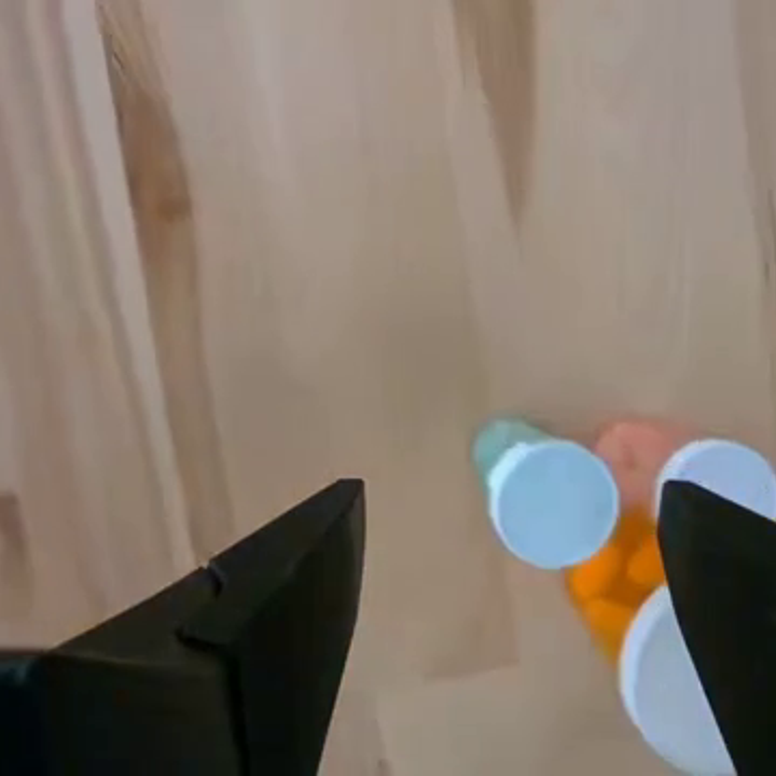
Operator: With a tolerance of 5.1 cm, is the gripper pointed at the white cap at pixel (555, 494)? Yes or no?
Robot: yes
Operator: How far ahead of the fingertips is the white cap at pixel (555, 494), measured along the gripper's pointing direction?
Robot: About 4.3 cm.
